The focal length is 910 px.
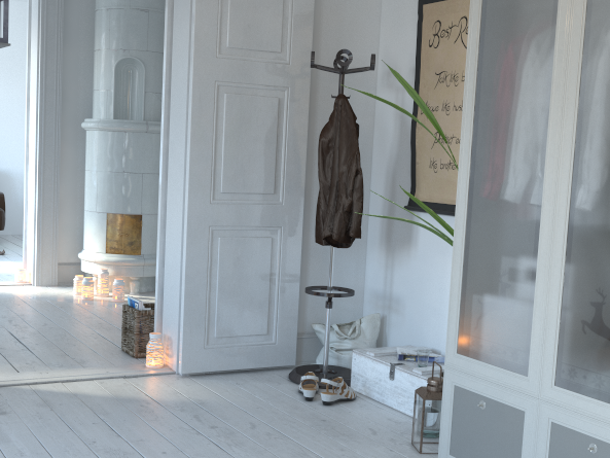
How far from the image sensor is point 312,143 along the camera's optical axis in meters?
4.91

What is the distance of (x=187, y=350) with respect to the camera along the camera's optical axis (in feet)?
15.0

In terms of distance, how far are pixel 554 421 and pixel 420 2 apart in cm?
249

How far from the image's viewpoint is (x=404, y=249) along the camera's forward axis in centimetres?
485

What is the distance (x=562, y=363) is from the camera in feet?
16.5

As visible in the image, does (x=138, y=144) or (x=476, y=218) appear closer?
(x=476, y=218)

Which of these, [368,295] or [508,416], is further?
[368,295]

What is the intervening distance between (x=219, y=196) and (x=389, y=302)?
3.67ft

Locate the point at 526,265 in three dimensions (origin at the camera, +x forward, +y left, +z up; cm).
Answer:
(540, -129, -21)

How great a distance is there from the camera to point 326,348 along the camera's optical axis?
467 centimetres

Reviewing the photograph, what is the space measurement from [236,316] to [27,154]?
3.46 m

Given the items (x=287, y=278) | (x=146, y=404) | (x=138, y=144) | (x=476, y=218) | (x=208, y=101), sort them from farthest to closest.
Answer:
1. (x=138, y=144)
2. (x=476, y=218)
3. (x=287, y=278)
4. (x=208, y=101)
5. (x=146, y=404)

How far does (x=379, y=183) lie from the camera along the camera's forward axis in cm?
506

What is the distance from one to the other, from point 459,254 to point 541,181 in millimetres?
2412

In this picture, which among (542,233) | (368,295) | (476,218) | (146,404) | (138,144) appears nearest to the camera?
(542,233)

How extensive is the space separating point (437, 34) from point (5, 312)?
3.38 meters

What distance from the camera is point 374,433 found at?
12.5ft

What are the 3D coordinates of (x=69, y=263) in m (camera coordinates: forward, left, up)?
(7.36, 1.92, -0.29)

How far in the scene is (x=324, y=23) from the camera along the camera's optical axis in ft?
16.0

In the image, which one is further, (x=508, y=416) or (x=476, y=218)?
(x=476, y=218)

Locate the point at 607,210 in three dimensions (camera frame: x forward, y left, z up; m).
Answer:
(4.91, -1.59, 0.10)

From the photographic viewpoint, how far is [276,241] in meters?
4.77

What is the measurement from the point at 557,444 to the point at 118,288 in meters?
4.32
